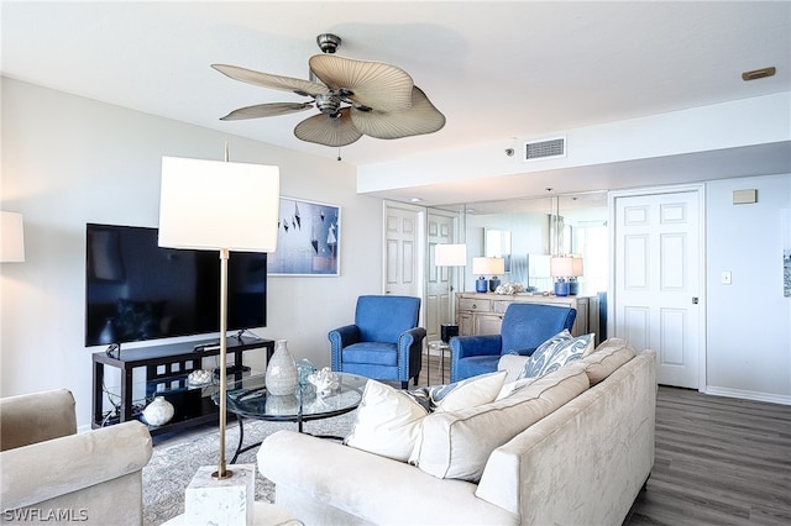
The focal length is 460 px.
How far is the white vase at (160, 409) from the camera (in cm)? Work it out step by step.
Edges: (169, 401), (146, 424)
True size: about 21.0 cm
Size in the image = sqrt((169 - 146)^2 + (424 - 401)^2) = 33 px
Depth = focal length * true size / size in the image = 460 * 21.0 / 33 = 292.7 cm
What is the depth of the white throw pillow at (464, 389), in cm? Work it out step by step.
Edges: (409, 395), (506, 372)
True size: about 35.2 cm
Size in the image = sqrt((506 - 409)^2 + (395 - 372)^2) = 100 px
Depth = focal length * true size / size in the image = 460 * 35.2 / 100 = 161.9 cm
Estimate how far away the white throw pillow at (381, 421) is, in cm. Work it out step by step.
Edges: (400, 390), (377, 455)
True size: about 21.8 cm
Size in the image = sqrt((400 - 377)^2 + (455 - 390)^2) = 69 px
Depth = focal length * true size / size in the image = 460 * 21.8 / 69 = 145.3 cm
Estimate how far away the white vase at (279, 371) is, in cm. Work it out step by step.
Edges: (281, 339), (281, 396)
True size: about 32.6 cm
Size in the image = 396 - 339 = 57 px
Depth = focal length * true size / size in the image = 460 * 32.6 / 57 = 263.1 cm
